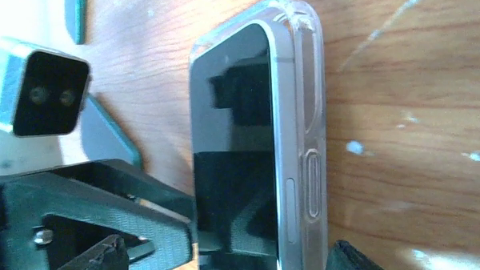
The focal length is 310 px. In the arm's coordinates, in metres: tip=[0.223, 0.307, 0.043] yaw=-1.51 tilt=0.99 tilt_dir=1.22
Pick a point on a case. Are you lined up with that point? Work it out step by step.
Case: pixel (296, 14)
Where the gripper would land if lowered straight down: (254, 241)
Error right in the picture ≈ 0.009 m
Error up in the picture ≈ 0.070 m
Picture right, in the arm's axes = (cos(yaw), sin(yaw)) = (cos(-1.51), sin(-1.51)) = (0.061, -0.998)
Picture up, in the arm's axes = (-sin(yaw), cos(yaw)) = (0.998, 0.061)
Move = error right · picture right + error up · picture up = 0.009 · (0.061, -0.998) + 0.070 · (0.998, 0.061) = (0.070, -0.005) m
Target = tip + move = (0.223, 0.307) + (0.070, -0.005) = (0.293, 0.302) m
Length of the move = √(0.070² + (-0.005)²) = 0.070 m
Lined up (within 0.02 m)? 0.070 ≥ 0.02, so no
